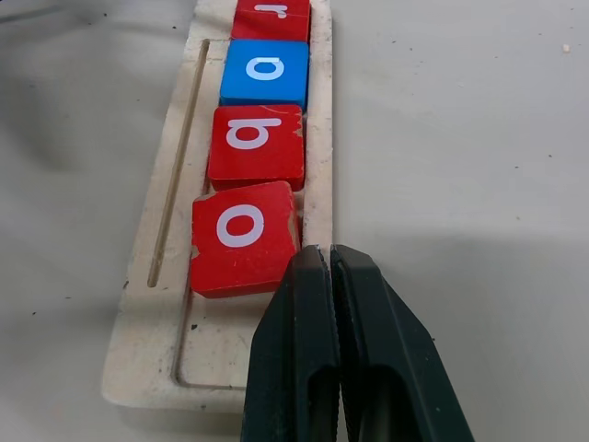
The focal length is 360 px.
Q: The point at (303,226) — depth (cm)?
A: 11.0 cm, roughly.
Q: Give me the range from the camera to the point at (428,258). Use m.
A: 0.115 m.
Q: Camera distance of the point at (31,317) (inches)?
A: Roughly 4.2 in.
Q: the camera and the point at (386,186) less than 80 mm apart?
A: No.
